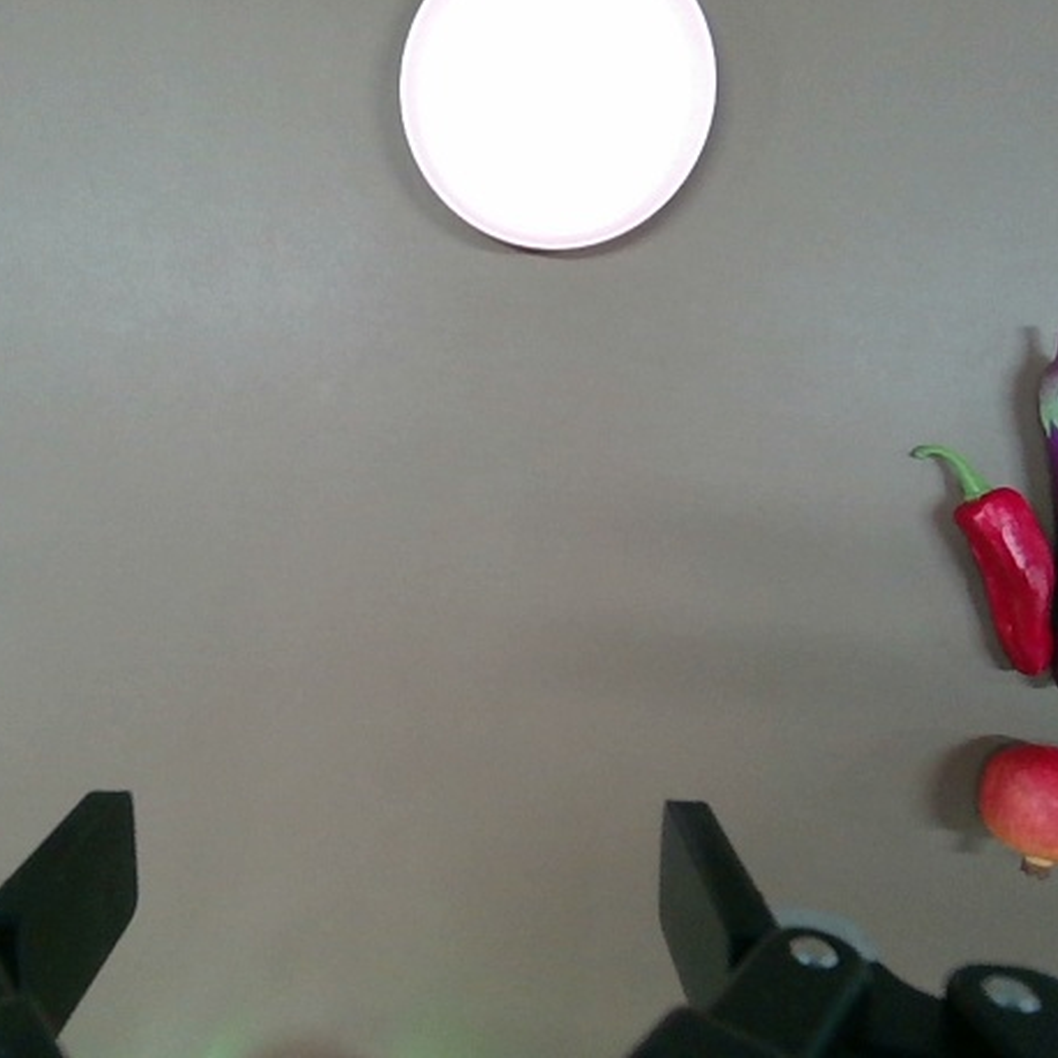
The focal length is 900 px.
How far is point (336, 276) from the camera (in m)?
0.61
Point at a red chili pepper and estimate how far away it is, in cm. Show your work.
Position in the image: (1010, 548)
Edge pixels: (962, 458), (1053, 652)
Span in pixels = √((1053 - 962)² + (652 - 458)²) = 214 px
True span ≈ 14.7 cm
Distance = focal length × true span / span in pixels = 900 × 14.7 / 214 = 61.8 cm
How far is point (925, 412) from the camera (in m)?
0.61
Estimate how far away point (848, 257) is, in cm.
59.7
